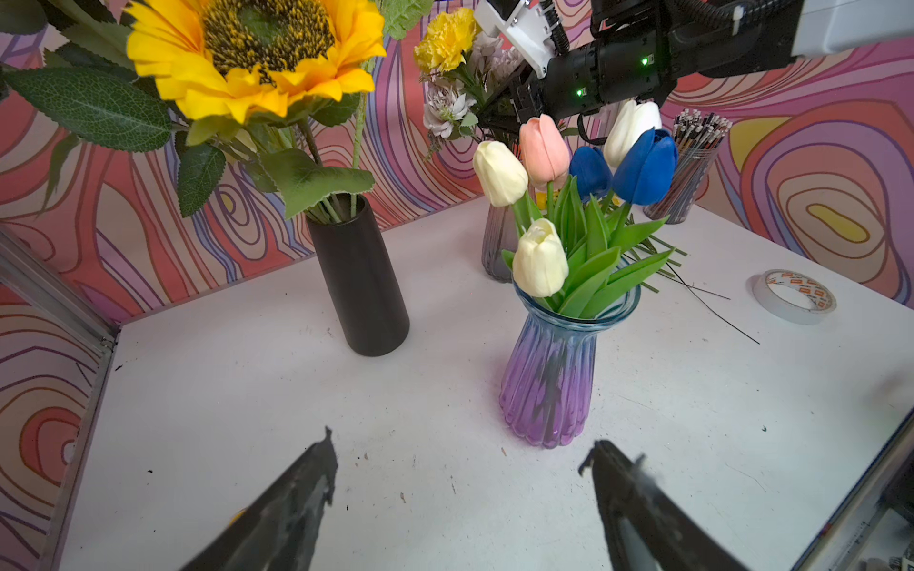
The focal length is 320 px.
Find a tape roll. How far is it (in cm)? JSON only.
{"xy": [807, 316], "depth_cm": 46.8}
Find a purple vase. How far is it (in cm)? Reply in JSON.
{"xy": [547, 381], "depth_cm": 30.5}
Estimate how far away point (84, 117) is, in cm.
20.0
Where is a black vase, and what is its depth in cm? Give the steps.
Position in the image: (353, 258)
Opposite edges: (329, 290), (392, 268)
Size in the image = sqrt((392 - 329)^2 + (290 - 268)^2) = 67 px
Physical size: about 8.1 cm
Distance = focal length * physical size / size in the image = 320 * 8.1 / 67 = 38.7 cm
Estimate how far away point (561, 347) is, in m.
0.28
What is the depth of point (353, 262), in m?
0.37
